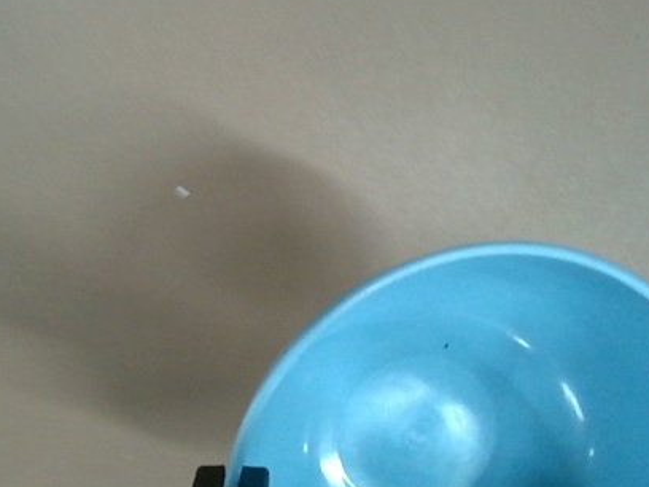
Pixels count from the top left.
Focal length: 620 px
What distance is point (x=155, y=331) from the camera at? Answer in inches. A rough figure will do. 10 inches
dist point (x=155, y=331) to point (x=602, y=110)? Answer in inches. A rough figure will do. 8 inches
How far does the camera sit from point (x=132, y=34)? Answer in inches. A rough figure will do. 9 inches
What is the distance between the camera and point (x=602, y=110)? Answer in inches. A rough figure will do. 11 inches
